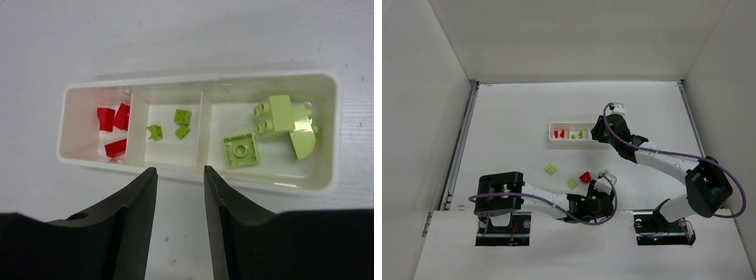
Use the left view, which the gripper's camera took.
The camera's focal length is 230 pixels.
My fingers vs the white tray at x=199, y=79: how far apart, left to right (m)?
Roughly 0.016 metres to the right for the white tray at x=199, y=79.
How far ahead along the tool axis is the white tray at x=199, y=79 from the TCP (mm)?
About 103 millimetres along the axis.
